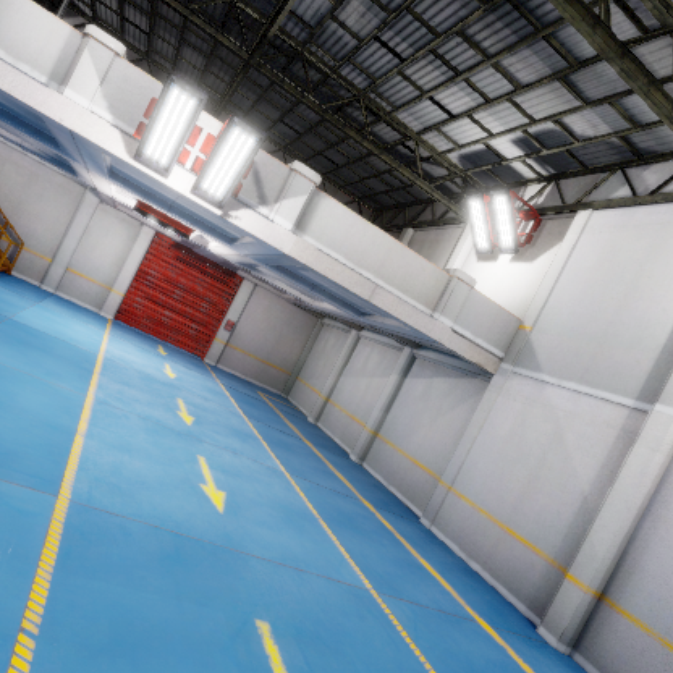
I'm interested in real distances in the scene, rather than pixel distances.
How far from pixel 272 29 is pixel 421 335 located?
7168 millimetres

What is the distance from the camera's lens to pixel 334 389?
19.0 metres

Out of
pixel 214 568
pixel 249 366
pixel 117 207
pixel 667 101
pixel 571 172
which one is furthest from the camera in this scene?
pixel 249 366

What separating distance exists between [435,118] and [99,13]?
1219cm

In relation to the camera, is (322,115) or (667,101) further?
(322,115)

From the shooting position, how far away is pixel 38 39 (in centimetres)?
804

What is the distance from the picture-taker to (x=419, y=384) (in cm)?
1470

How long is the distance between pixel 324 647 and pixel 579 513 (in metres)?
5.91

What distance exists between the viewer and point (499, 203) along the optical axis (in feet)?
43.6

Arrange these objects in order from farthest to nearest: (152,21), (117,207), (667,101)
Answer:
(117,207) → (152,21) → (667,101)

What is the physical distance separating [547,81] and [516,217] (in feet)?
13.5

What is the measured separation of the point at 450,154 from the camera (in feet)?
50.0

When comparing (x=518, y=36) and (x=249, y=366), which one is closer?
(x=518, y=36)

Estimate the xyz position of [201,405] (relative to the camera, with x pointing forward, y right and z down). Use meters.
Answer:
(12.45, -3.31, 1.71)

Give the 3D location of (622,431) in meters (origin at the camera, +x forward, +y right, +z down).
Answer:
(8.83, 4.83, 1.63)

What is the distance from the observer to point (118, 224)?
1936 centimetres

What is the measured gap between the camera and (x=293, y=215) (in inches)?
382

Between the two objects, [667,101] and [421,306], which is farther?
[421,306]

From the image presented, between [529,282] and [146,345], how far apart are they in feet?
40.3

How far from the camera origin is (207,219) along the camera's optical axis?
38.0 feet

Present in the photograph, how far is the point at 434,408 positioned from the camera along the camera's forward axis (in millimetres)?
13659

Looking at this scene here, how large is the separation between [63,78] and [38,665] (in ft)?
27.2

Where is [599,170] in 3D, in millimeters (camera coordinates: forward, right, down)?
(12232, 5971, -3732)
